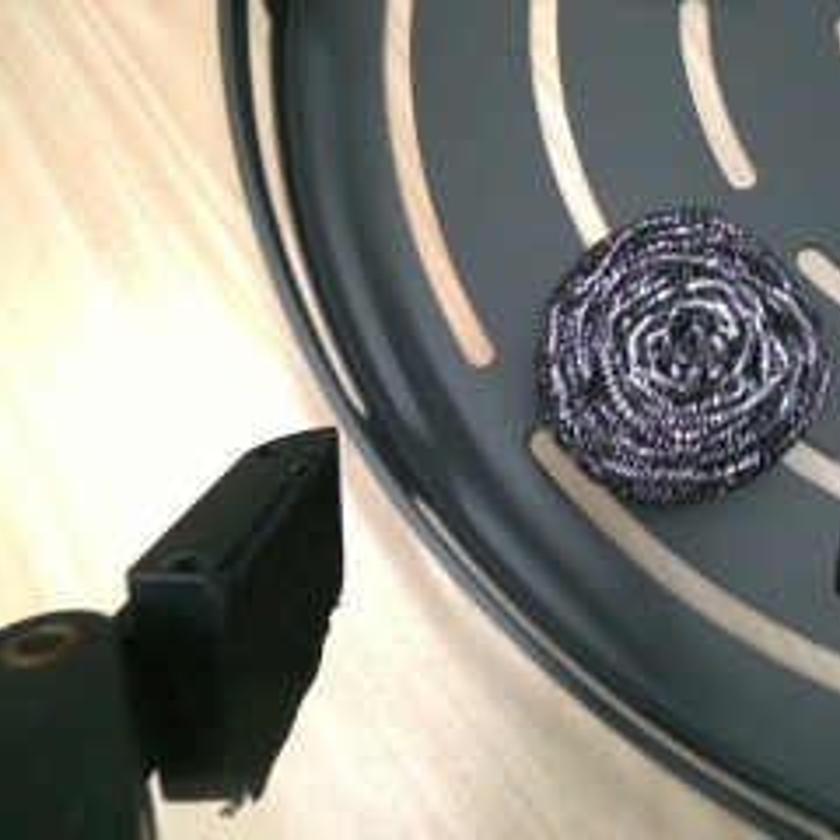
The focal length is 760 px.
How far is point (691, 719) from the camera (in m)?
0.18
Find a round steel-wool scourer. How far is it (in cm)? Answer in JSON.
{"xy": [680, 358], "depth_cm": 14.8}
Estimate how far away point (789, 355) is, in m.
0.15
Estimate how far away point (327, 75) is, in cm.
20.7
